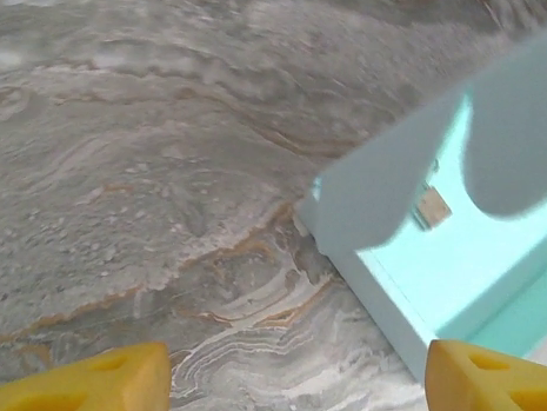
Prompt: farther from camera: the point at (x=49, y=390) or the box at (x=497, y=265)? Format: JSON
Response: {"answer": "box at (x=497, y=265)"}

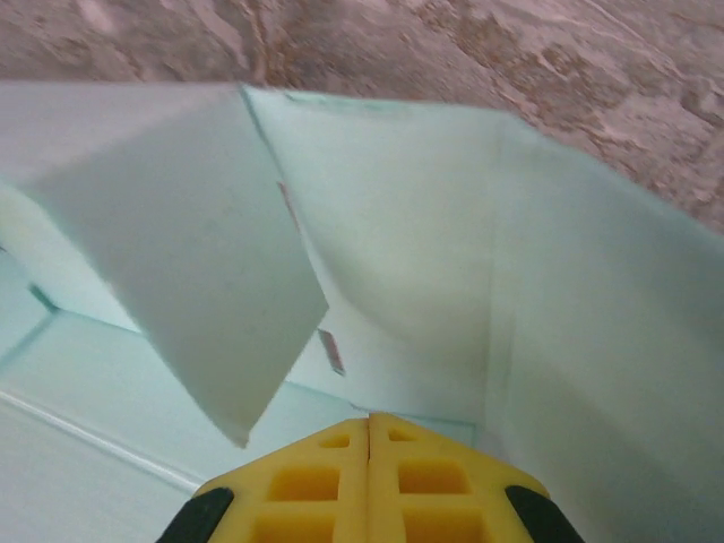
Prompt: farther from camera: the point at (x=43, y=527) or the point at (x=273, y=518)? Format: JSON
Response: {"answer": "point at (x=43, y=527)"}

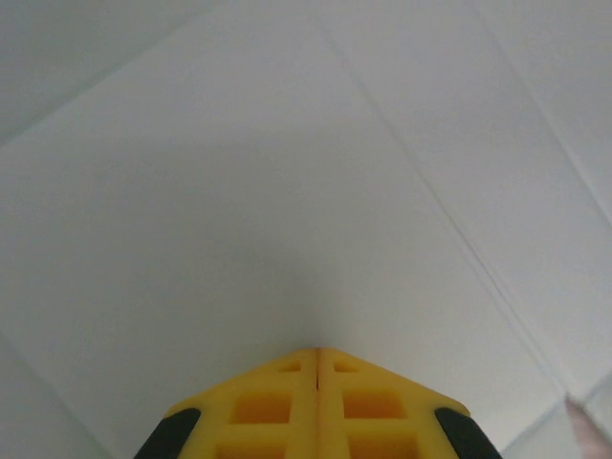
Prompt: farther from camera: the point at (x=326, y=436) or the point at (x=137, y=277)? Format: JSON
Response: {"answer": "point at (x=137, y=277)"}

